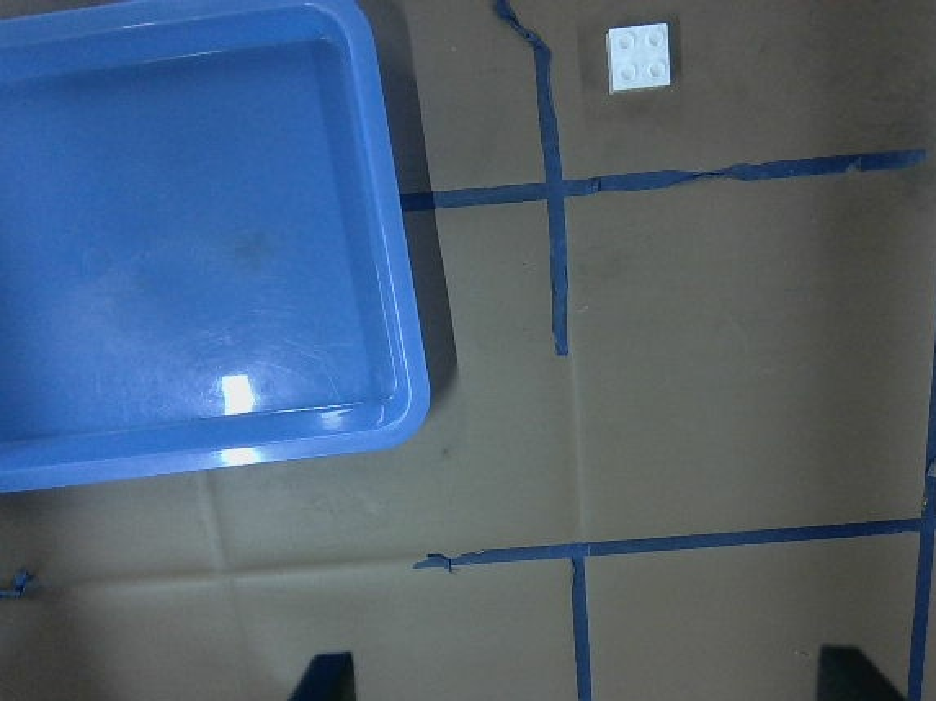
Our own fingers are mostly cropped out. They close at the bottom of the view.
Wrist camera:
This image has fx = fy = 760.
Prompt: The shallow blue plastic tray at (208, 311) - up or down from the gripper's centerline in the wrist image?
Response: up

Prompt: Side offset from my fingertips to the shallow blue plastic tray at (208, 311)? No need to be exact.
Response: left by 212 mm

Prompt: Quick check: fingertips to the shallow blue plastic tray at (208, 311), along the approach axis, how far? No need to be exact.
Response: 321 mm

